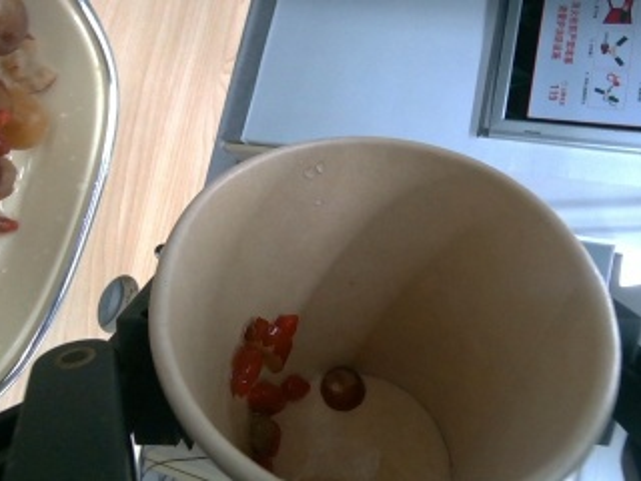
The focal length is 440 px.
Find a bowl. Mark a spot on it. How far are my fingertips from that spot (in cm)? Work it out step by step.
Where the fingertips would meet: at (353, 273), depth ≈ 11.2 cm
Bowl: at (375, 235), depth ≈ 11.7 cm
Ahead = object depth − fingertip depth = 11.7 − 11.2 = 0.5 cm
Right of the fingertips ≈ 0.6 cm
Down from the fingertips ≈ -1.0 cm
Distance = √(ahead² + right² + down²) = √(0.5² + 0.6² + (-1.0)²) = 1.3 cm
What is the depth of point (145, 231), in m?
0.382
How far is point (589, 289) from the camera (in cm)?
7.4
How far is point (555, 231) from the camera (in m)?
0.082
